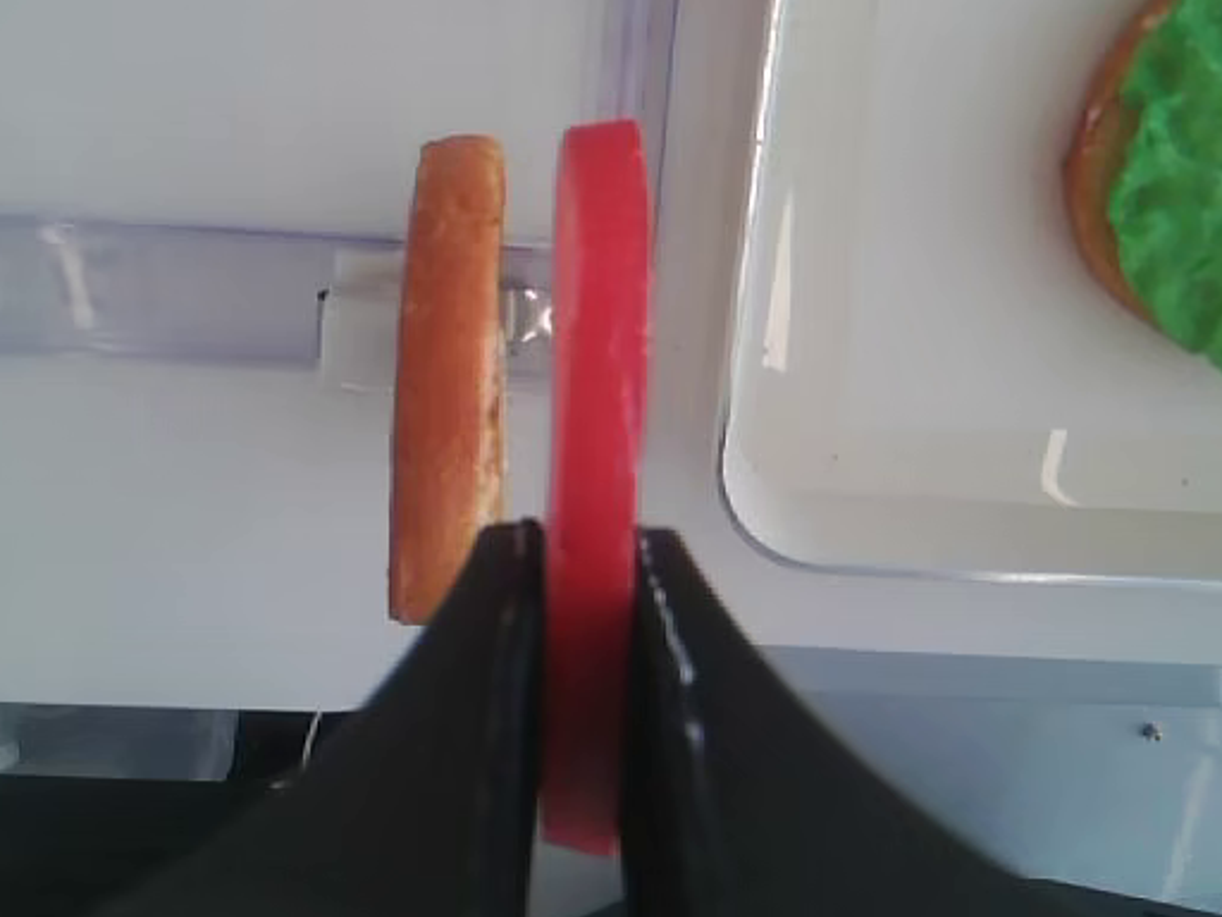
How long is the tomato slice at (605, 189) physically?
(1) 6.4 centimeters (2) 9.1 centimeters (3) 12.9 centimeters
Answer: 1
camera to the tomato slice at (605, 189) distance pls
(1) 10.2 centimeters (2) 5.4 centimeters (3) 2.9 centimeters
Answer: 1
